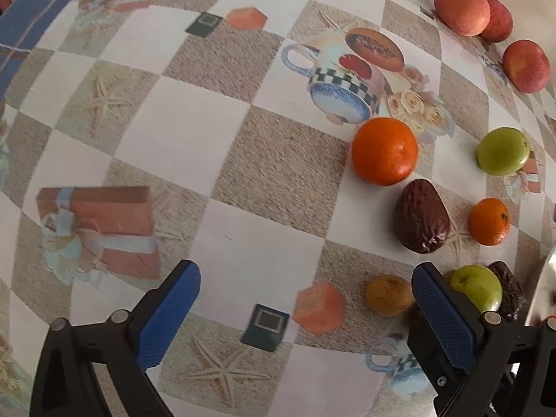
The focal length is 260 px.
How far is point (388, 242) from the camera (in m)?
0.148
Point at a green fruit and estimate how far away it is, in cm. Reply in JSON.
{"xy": [473, 280], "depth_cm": 12.7}
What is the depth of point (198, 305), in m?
0.115
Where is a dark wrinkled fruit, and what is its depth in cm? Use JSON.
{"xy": [420, 221], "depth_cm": 12.5}
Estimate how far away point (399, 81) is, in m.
0.179
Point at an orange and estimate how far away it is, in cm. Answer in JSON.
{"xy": [383, 145], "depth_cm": 12.7}
